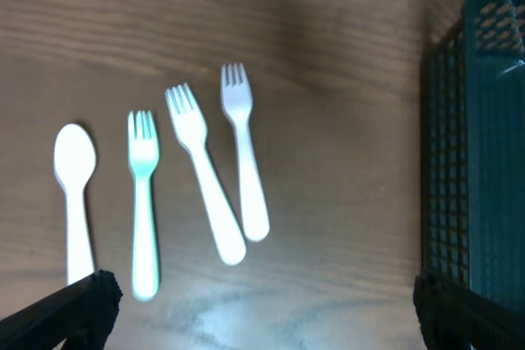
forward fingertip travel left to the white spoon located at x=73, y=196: 169 mm
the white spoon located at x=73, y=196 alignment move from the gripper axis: 166 mm to the left / 65 mm down
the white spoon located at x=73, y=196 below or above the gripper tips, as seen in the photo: above
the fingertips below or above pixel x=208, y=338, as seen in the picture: above
